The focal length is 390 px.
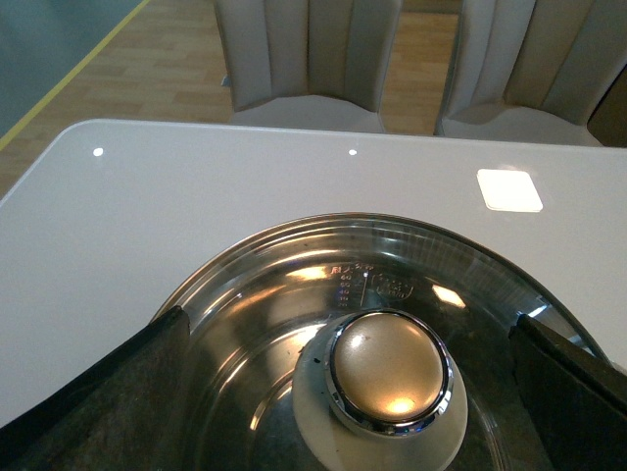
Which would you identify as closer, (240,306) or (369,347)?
(369,347)

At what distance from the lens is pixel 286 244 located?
240 millimetres

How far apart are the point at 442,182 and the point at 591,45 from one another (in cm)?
85.1

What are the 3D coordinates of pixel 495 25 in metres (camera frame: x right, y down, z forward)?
(0.464, -0.546, 0.982)

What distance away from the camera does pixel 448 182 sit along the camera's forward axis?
1.704 ft

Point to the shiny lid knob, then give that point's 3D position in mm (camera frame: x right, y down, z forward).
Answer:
(391, 371), at (26, 43, 128)

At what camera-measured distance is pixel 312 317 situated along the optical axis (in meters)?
0.26

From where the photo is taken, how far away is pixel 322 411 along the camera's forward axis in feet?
0.46

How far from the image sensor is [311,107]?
1155 millimetres

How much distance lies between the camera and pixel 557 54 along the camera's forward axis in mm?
1043

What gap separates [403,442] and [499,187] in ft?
1.50

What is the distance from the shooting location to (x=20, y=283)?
1.320ft

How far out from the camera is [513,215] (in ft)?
1.58

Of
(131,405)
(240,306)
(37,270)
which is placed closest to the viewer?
(131,405)

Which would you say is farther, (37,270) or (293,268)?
(37,270)

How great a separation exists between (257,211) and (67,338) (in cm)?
23.5

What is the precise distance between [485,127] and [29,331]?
3.723 ft

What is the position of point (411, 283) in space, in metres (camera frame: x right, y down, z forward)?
(0.062, 0.026, 0.245)
